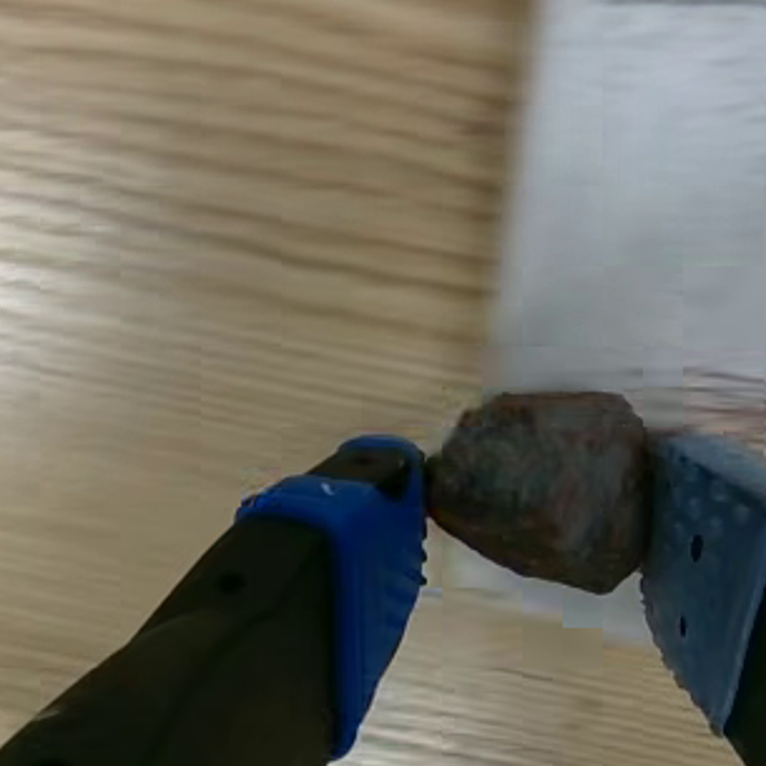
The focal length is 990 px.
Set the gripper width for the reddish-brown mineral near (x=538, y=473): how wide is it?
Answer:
Width-wise, the reddish-brown mineral near (x=538, y=473) comes in at 31 mm.
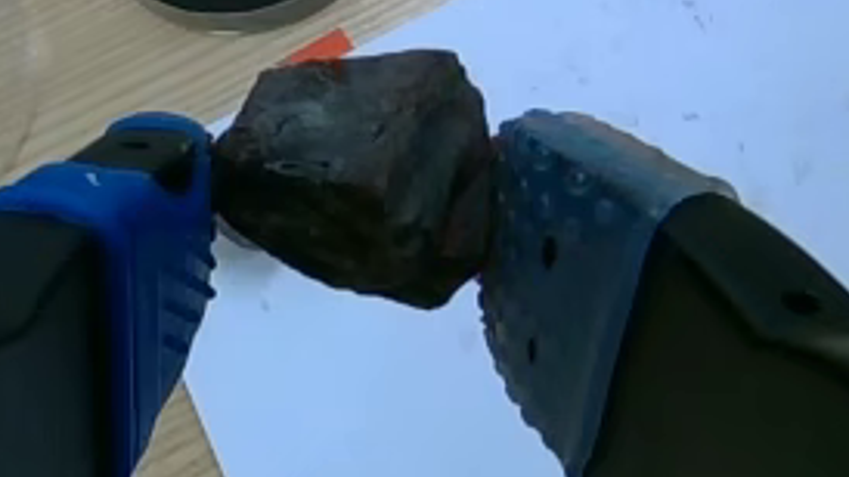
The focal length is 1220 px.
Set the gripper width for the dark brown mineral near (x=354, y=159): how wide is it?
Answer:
Width-wise, the dark brown mineral near (x=354, y=159) comes in at 32 mm.
